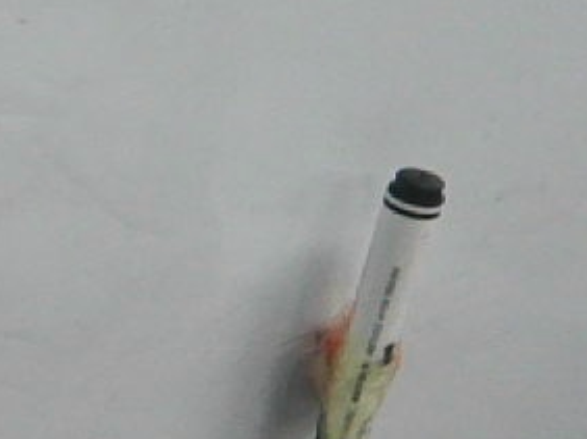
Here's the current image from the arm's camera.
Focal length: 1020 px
Depth estimate for the surface at (184, 425), please. Report lengths in centimeters. No need to be exact. Say it as you would aloud.

thirty-one centimetres

Out of the surface at (71, 175) and the surface at (583, 358), which one is the farther away?

the surface at (583, 358)

Give me the depth of the surface at (369, 171). Report lengths in centimeters. No need to be exact. Say it as you would aloud.

twenty-nine centimetres

Let me know the depth of the surface at (209, 200). Report lengths in centimeters. No need to be exact. Say it as you would aloud.

twenty-seven centimetres

What's the depth to the surface at (225, 159) in centimeters? No need to be exact. Say it as you would aloud.

twenty-six centimetres

distance the surface at (184, 425) and the surface at (225, 159)
Report lengths in centimeters. No need to be exact. Say it as you would aloud.

nine centimetres

What distance is the surface at (252, 117) from the camera at in centimeters? No need to be exact. Say it as you would aloud.

twenty-six centimetres

